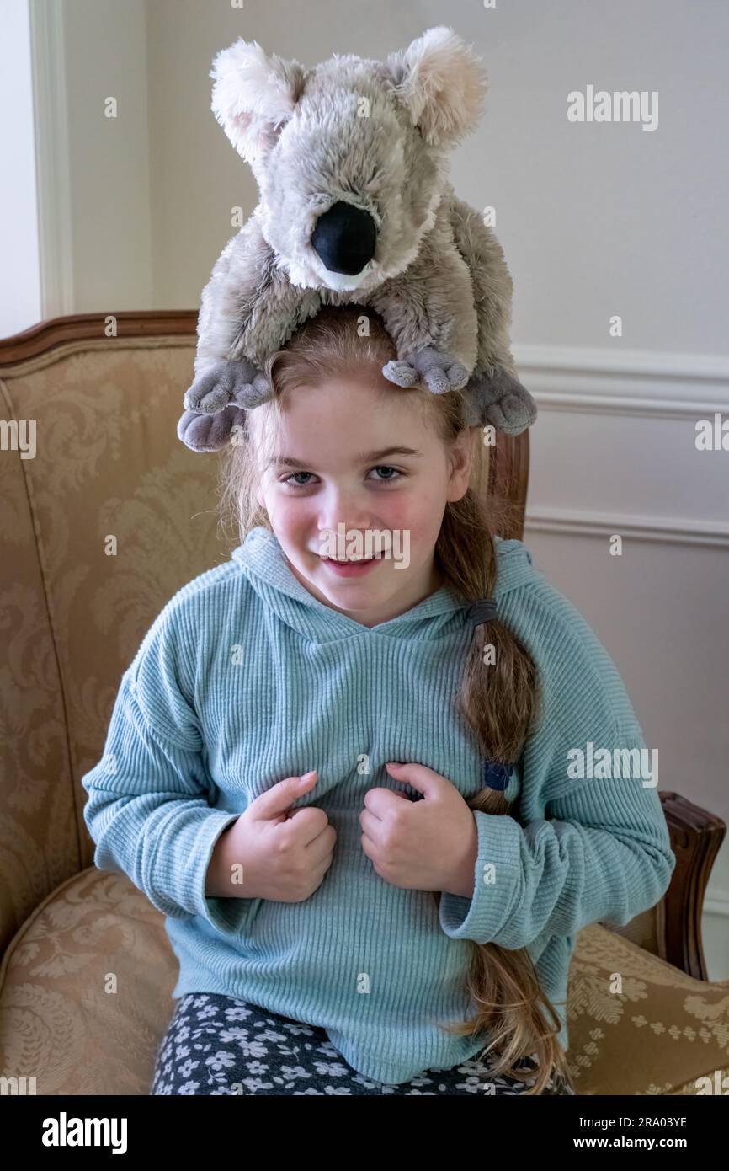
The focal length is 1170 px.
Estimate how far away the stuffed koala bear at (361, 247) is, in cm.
96.3
